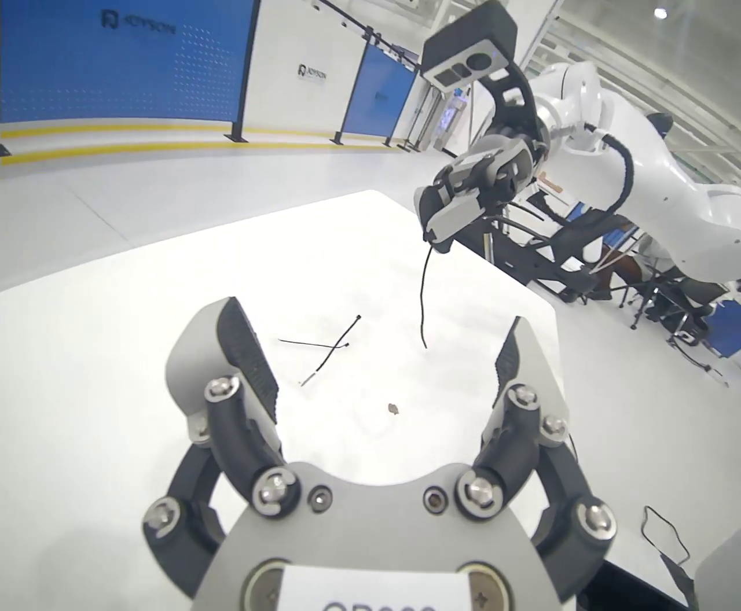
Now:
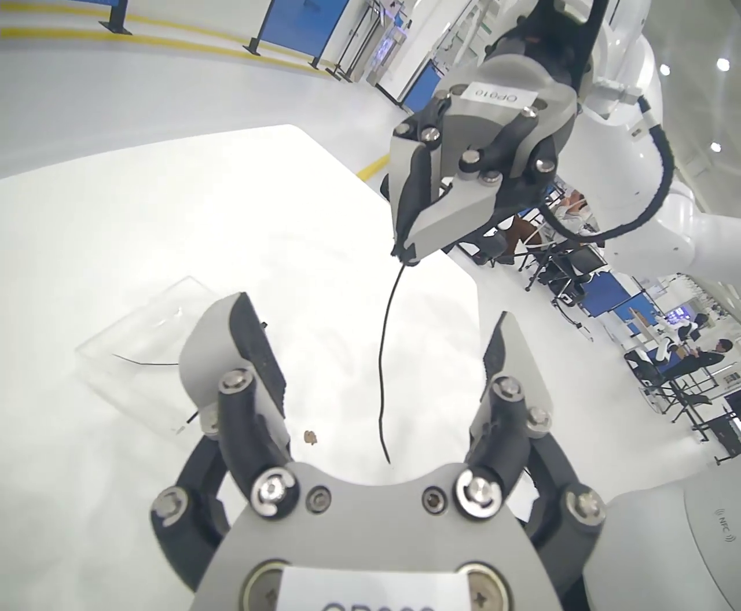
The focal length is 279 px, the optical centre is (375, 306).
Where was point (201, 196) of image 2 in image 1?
[310, 240]
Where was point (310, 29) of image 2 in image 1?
[382, 116]
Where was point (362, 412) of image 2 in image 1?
[435, 397]
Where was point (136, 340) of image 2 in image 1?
[274, 324]
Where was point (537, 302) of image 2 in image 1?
[646, 341]
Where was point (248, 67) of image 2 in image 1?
[335, 155]
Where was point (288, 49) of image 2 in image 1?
[365, 135]
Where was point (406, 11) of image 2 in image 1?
hidden
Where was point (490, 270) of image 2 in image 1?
[583, 308]
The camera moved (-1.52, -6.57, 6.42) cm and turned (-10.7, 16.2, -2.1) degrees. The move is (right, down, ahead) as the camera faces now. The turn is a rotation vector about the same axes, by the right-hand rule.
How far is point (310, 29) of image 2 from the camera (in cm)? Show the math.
Same point in image 1: (382, 116)
Lens distortion: too large to triangulate
Depth ~ 270.5 cm
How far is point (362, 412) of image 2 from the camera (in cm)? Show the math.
Same point in image 1: (435, 397)
Lens distortion: small
Corrected for the turn = (435, 397) rotated by (10.7, -16.2, 2.1) degrees = (352, 341)
Disparity in y = 341 - 412 = -71 px
Pixels from centre = 341 - 306 = 35 px
Depth = (focal length * move down - pixels from centre * move ahead) / disparity = (279 * (-6.57) - 35 * 6.42) / (-71) = (-1833.03 - 224.7) / (-71) = -2057.73 / (-71) = 29.0 cm
